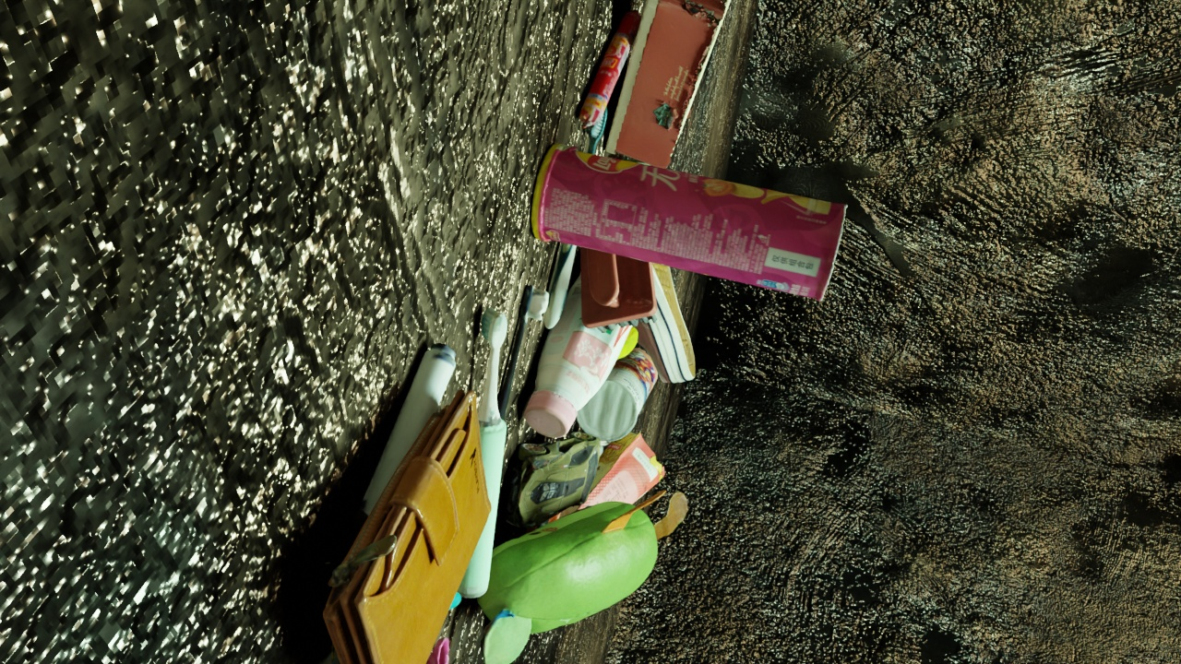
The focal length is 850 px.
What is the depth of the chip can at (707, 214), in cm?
60.3
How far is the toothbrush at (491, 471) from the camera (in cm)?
57.4
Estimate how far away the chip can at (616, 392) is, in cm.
104.3
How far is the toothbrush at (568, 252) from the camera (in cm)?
69.4
